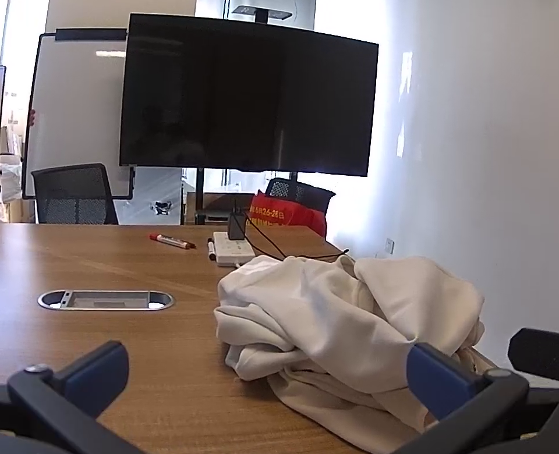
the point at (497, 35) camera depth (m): 1.4
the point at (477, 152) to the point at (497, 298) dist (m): 0.6
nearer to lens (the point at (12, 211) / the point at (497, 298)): point at (497, 298)
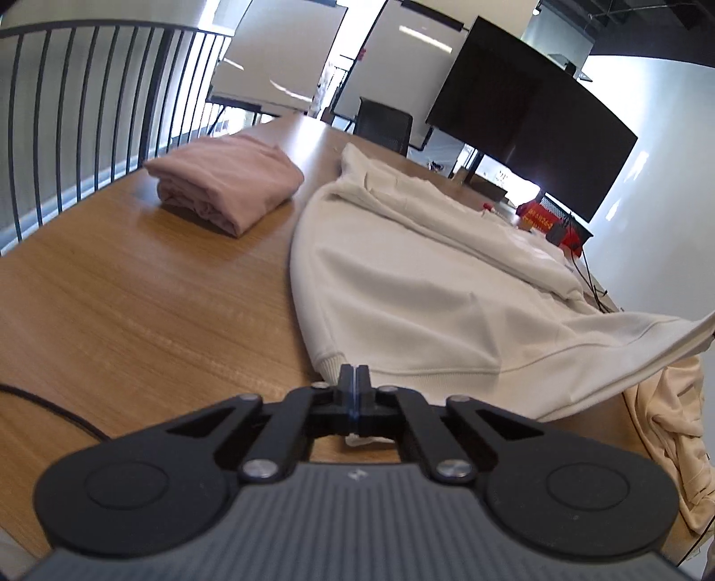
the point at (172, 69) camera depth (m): 1.1
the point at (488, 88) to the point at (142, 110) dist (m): 1.6
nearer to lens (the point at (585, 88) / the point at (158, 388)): point at (158, 388)
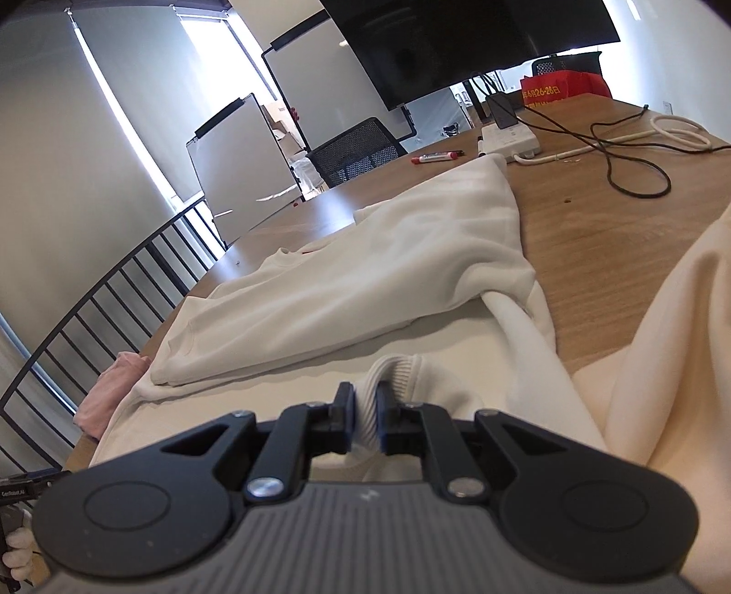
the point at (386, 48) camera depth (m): 1.1
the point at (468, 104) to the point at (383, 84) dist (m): 0.5
